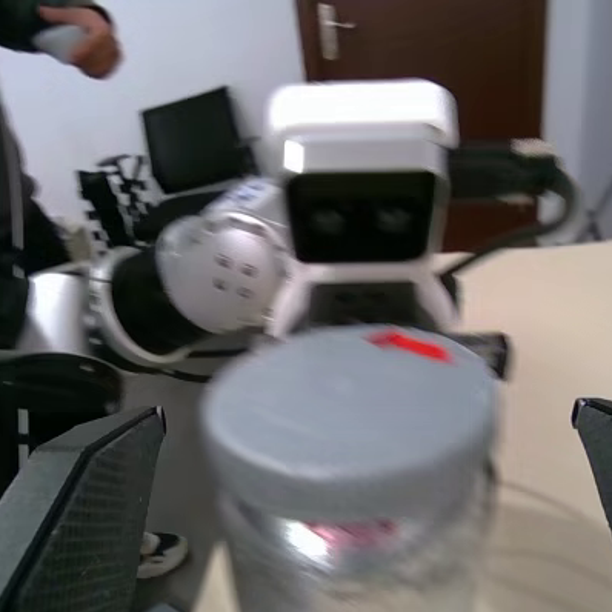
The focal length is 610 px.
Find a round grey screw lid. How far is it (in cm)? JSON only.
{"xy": [360, 422], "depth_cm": 8.8}
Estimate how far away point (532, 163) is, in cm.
17.5
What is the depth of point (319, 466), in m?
0.08
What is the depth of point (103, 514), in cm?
7.6
